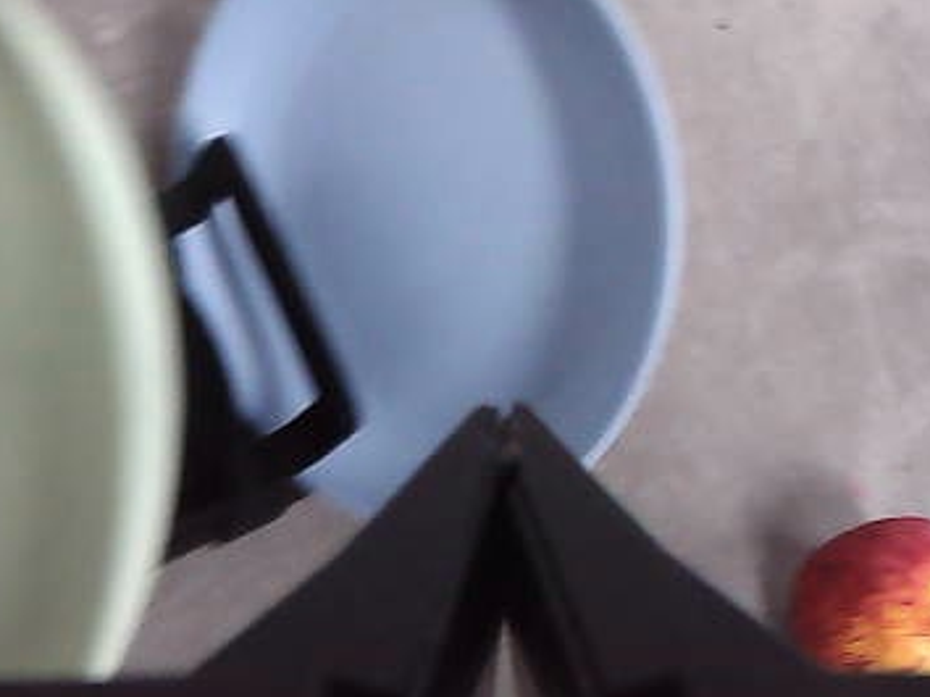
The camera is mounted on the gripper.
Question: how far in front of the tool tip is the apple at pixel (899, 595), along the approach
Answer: About 25.0 centimeters.

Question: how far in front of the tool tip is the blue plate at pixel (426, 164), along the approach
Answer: About 26.2 centimeters.

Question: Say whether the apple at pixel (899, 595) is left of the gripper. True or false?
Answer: False.

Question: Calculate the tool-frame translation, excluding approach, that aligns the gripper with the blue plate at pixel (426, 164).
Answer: Left: 2.5 centimeters, down: 5.5 centimeters.

